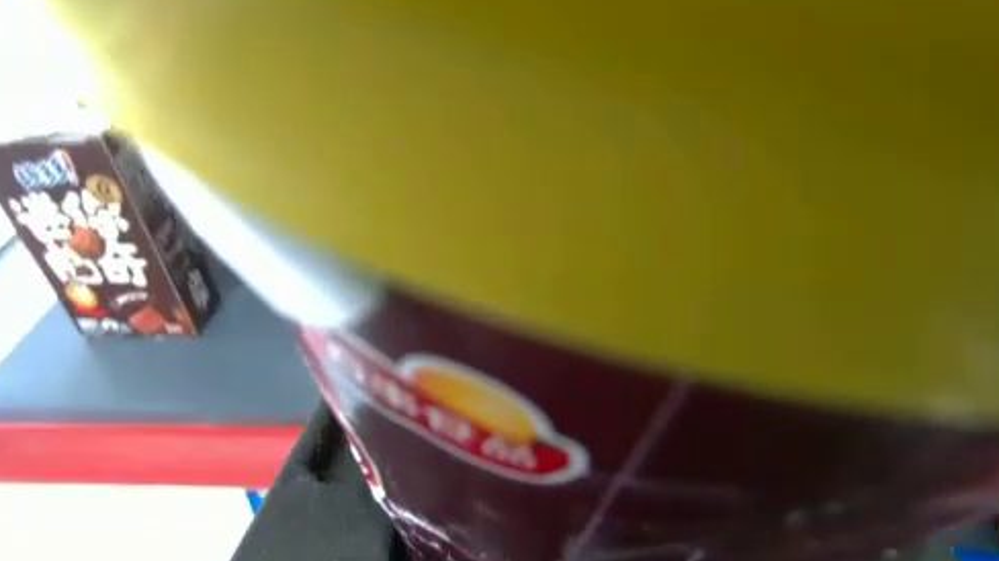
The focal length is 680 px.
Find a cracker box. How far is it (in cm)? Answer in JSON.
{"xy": [105, 234], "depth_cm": 40.5}
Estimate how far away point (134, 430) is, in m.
0.400
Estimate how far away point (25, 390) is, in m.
0.424
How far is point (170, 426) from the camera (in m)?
0.399
